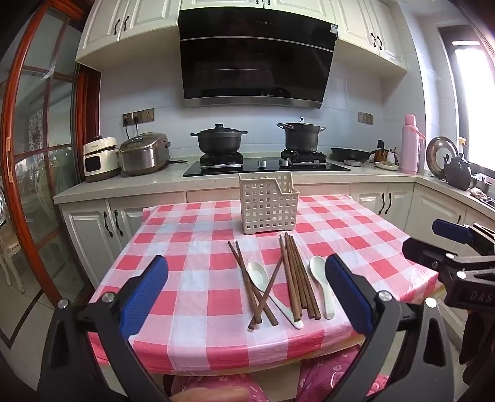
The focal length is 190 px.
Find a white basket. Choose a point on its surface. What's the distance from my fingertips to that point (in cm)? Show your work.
Where the fingertips would meet: at (246, 253), depth ≈ 13.1 cm
White basket: at (269, 196), depth ≈ 46.1 cm
Ahead = object depth - fingertip depth = 46.1 - 13.1 = 33.0 cm
Right of the fingertips ≈ 5.4 cm
Down from the fingertips ≈ -5.3 cm
Distance = √(ahead² + right² + down²) = √(33.0² + 5.4² + (-5.3)²) = 33.9 cm
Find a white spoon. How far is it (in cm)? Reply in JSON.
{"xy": [317, 263], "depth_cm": 34.5}
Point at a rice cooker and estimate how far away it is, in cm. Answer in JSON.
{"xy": [100, 154], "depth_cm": 79.9}
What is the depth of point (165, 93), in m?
1.054
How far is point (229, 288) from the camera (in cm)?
31.3
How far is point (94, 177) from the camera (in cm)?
82.3
